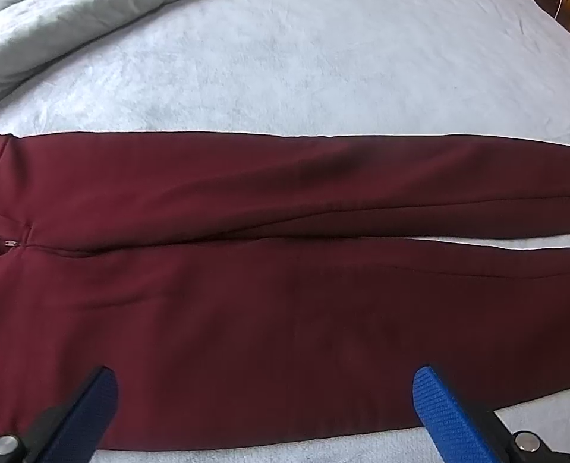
Give the depth of pixel [346, 312] relative to the camera. (Unit: cm) Roughly is fine. Reply in plain English.
Answer:
Depth: 28 centimeters.
Please give distance of pixel [16, 400] from pixel [346, 312]. (Unit: cm) Roughly is fine. Reply in plain English.
Answer:
Approximately 29 centimeters.
Checking: how far is pixel [267, 327] from my camera right now? (Unit: cm) Roughly is fine. Reply in plain English.
Answer:
It's about 27 centimeters away.
Depth reading at pixel [305, 391]? (Unit: cm) Roughly is fine. Reply in plain English.
Answer:
I'd say 25 centimeters.
how far away is pixel [456, 273] from pixel [267, 327]
(Unit: cm) Roughly is fine. Reply in plain English.
Answer:
Straight line: 17 centimeters.
Camera-to-pixel [390, 252] range? (Unit: cm) Roughly is fine. Reply in plain English.
Answer:
Close to 31 centimeters.
Camera-to-pixel [16, 400] range? (Unit: cm) Roughly is fine. Reply in plain English.
Answer:
I'd say 22 centimeters.
Looking at this photo, what's the depth of pixel [456, 273]? (Unit: cm) Roughly is fine. Reply in plain English.
Answer:
30 centimeters or so.
